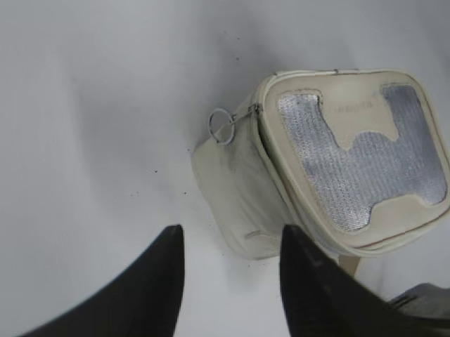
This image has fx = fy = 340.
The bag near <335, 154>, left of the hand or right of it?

Right

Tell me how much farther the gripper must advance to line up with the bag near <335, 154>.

About 148 mm

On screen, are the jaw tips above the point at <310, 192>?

No

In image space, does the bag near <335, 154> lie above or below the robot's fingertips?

Above

